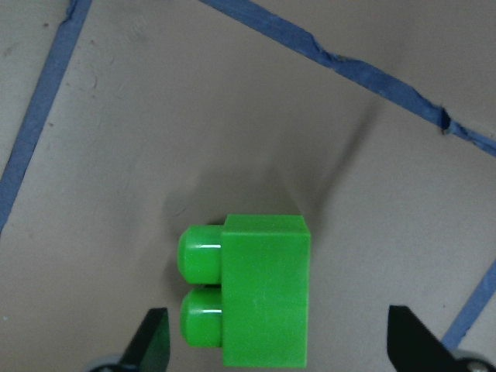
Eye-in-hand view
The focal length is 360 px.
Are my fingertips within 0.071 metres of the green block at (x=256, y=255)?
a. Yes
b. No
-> a
